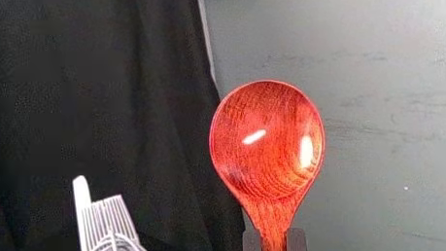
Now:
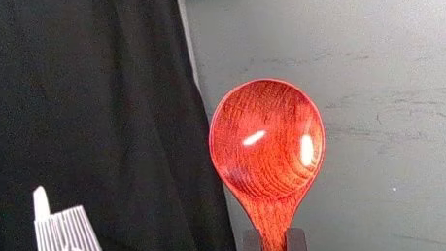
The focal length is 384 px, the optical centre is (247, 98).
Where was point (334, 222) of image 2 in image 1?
[346, 218]
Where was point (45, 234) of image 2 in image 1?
[88, 220]
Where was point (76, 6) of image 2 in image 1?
[99, 0]
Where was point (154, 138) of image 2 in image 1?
[171, 131]
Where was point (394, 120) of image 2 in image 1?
[409, 120]
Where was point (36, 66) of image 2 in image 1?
[60, 58]
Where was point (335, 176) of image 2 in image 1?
[348, 173]
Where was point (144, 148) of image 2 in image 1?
[161, 140]
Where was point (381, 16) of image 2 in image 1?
[399, 17]
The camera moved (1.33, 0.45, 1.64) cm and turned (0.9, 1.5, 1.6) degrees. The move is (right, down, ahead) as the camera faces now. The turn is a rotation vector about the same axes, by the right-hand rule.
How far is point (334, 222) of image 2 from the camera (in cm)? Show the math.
In image 1: (346, 218)
Lens distortion: small
With the camera's turn undone = (346, 218) rotated by (-0.9, -1.5, -1.6) degrees = (339, 221)
Disparity in x = 339 - 334 = 5 px, too small to triangulate
Depth by eye ≈ 76.0 cm
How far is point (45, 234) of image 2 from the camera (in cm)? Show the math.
In image 1: (88, 220)
Lens distortion: small
With the camera's turn undone = (88, 220) rotated by (-0.9, -1.5, -1.6) degrees = (79, 233)
Disparity in x = 79 - 45 = 34 px
Pixels from centre = 79 - 247 = -168 px
Depth = (focal length × move right - pixels from centre × move ahead) / disparity = (384 × 1.33 - (-168) × 1.64) / 34 = (510.72 - (-275.52)) / 34 = 786.24 / 34 = 23.1 cm
